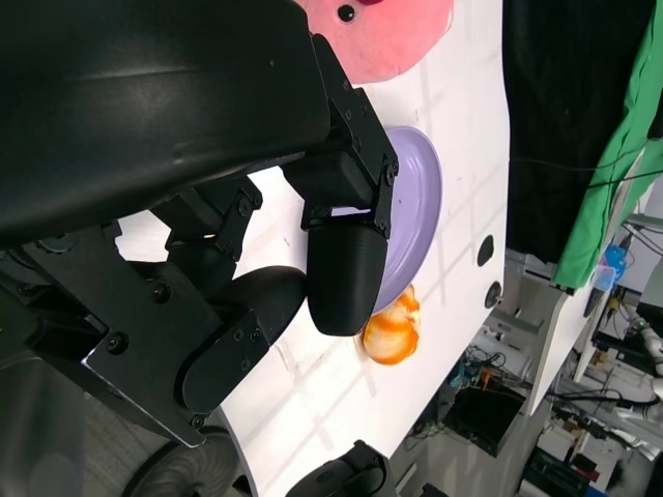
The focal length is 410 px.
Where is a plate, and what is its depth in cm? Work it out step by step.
Position in the image: (411, 223)
Edges: (405, 287), (417, 128)
Apparent span = sqrt((417 - 405)^2 + (287 - 128)^2) = 159 px
Actual span: about 17.7 cm
Depth = focal length * actual span / apparent span = 410 * 17.7 / 159 = 45.6 cm
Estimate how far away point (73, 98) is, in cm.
5.3
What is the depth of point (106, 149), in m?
0.056
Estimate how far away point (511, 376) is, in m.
2.636
